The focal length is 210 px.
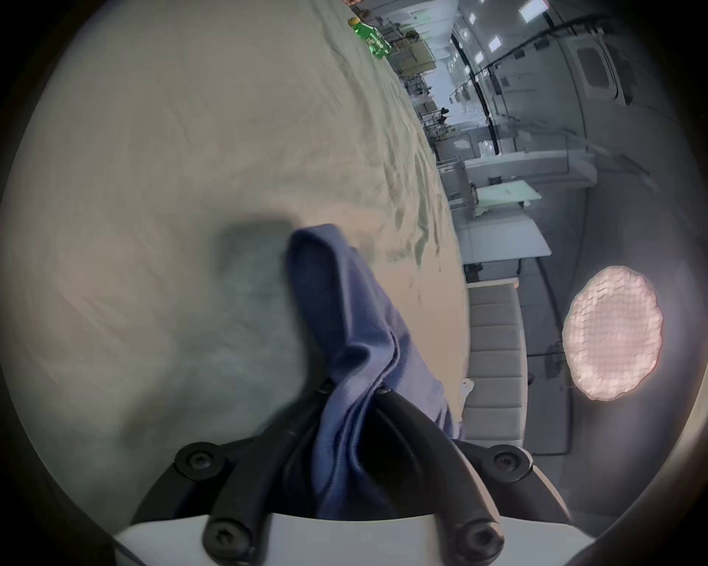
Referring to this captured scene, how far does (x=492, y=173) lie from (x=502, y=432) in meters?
6.207

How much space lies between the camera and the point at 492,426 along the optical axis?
706 mm

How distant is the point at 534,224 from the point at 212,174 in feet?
13.514

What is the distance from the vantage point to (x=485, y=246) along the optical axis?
9.299ft

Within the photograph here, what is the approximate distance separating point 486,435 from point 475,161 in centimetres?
646.9

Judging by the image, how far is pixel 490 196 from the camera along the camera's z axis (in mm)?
3377

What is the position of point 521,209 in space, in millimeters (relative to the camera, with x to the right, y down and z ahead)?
(3240, -1448, 3059)

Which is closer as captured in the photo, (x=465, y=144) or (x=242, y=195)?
(x=242, y=195)

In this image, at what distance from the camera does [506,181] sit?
4444mm

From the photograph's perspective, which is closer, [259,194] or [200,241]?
[200,241]

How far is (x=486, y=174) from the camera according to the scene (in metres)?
4.562

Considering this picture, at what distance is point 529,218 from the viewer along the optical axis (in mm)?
2760

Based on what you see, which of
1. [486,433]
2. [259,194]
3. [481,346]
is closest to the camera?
[259,194]

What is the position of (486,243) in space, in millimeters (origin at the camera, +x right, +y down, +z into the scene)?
(2095, -639, 2862)

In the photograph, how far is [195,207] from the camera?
56 mm

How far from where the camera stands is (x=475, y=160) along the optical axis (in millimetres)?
4709

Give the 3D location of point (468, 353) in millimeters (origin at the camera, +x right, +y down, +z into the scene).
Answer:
(644, 395, 1028)

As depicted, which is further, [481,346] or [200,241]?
[481,346]

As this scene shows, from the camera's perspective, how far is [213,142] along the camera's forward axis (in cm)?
5.9

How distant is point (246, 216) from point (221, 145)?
0.034 m

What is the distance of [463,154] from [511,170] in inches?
73.55

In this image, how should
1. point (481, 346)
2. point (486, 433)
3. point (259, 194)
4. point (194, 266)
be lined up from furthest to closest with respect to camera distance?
point (481, 346)
point (486, 433)
point (259, 194)
point (194, 266)

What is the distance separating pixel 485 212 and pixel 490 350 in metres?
3.620
